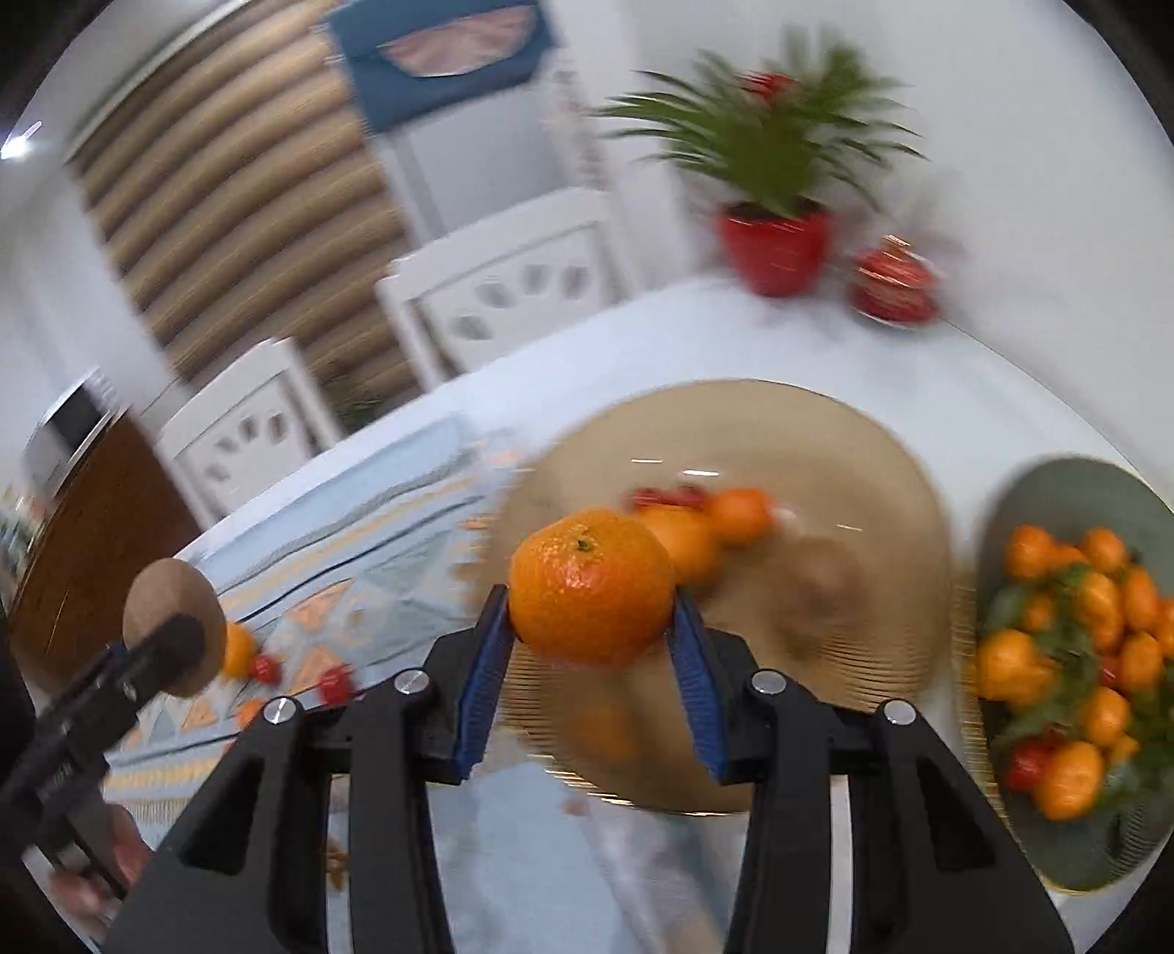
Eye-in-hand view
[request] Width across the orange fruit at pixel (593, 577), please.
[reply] About 40 millimeters.
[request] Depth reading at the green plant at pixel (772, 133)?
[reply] About 335 millimeters.
